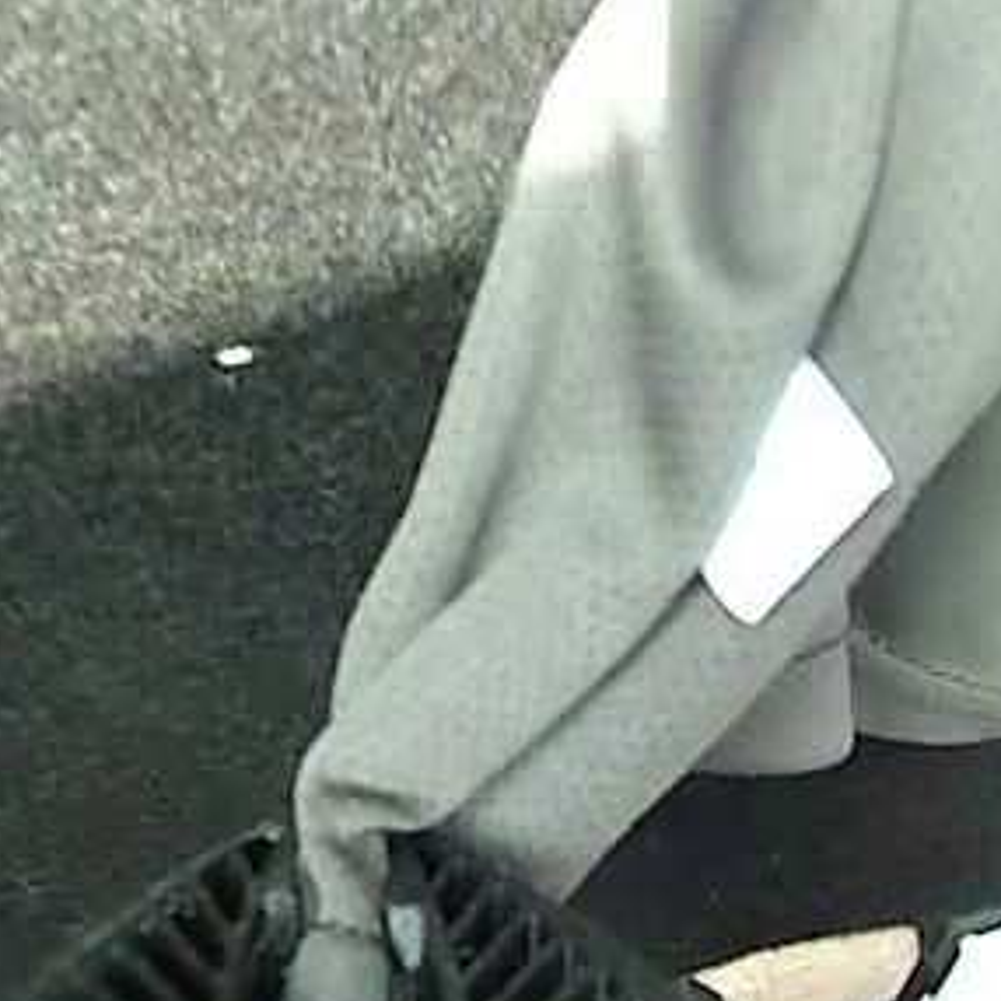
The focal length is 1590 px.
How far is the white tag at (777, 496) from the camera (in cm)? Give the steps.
True span ≈ 1.8 cm
Endpoints: (705, 574), (851, 418)
Apparent span = √((851 - 705)² + (574 - 418)²) = 214 px
Depth = focal length · true span / apparent span = 1590 · 1.8 / 214 = 13.4 cm
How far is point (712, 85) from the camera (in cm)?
13.4
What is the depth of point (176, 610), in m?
0.192
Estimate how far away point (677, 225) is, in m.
0.134
